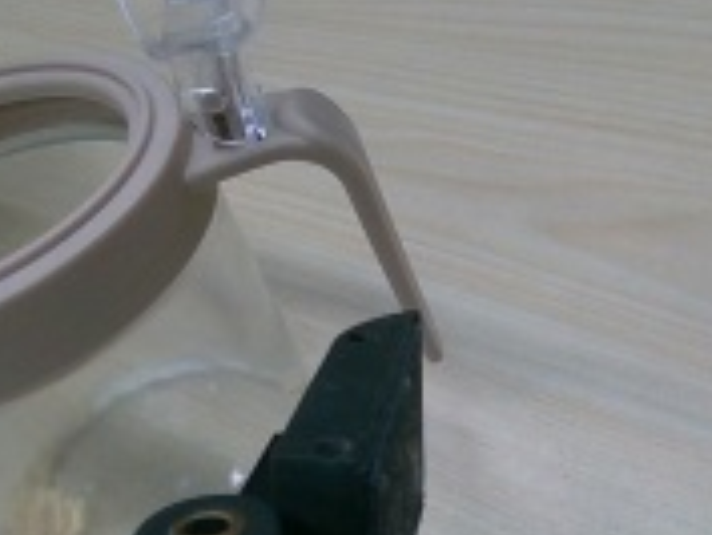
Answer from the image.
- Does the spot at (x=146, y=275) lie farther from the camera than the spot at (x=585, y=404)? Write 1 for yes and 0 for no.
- 0
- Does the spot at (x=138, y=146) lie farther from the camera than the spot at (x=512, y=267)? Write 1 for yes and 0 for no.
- 0
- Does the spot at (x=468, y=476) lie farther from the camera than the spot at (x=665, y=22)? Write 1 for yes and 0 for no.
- 0
